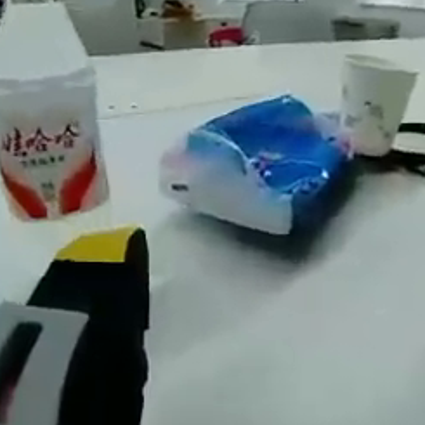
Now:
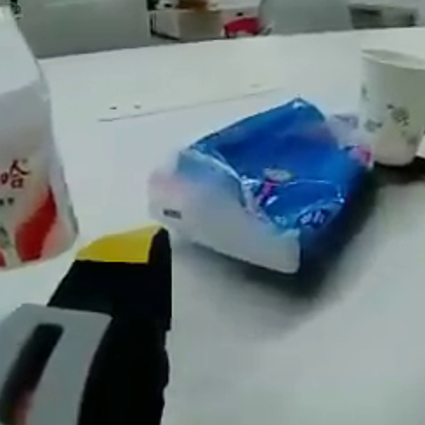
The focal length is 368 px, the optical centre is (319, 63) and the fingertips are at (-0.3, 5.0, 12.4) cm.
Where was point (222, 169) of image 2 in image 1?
[228, 145]
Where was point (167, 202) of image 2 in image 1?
[176, 177]
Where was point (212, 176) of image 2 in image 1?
[218, 151]
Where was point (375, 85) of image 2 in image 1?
[355, 86]
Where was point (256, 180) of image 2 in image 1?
[252, 158]
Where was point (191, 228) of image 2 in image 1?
[196, 200]
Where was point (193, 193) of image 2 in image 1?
[200, 168]
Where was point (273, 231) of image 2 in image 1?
[269, 197]
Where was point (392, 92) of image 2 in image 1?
[370, 91]
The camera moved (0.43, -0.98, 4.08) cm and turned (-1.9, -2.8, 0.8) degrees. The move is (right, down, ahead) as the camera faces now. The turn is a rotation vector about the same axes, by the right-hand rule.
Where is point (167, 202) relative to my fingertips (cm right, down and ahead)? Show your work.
Same point in image 1: (176, 177)
Lens distortion: too large to triangulate
Estimated depth ≈ 18.3 cm
Right of the camera ≈ -8.5 cm
Down from the camera ≈ 7.7 cm
Offset = (right, down, depth) - fingertips = (-8.5, 7.7, 18.3) - (-0.3, 5.0, 12.4) = (-8.2, 2.7, 5.9) cm
Between the fingers? no
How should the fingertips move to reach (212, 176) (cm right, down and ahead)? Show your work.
Same point in image 1: (218, 151)
Lens distortion: large, but it mostly cancels out here
Corrected for the turn = (218, 151) rotated by (1.9, 2.8, -0.8) degrees = (239, 138)
Parallax in y = 138 - 176 = -38 px
Pixels from centre = 138 - 63 = 75 px
Depth = (focal length · move down - pixels from centre · move ahead) / parallax = (368 · (-0.98) - 75 · 4.08) / (-38) = (-360.64 - 306) / (-38) = -666.64 / (-38) = 17.5 cm
Right of the camera ≈ -5.4 cm
Down from the camera ≈ 5.7 cm
Offset = (right, down, depth) - fingertips = (-5.4, 5.7, 17.5) - (-0.3, 5.0, 12.4) = (-5.1, 0.7, 5.1) cm
Between the fingers? no
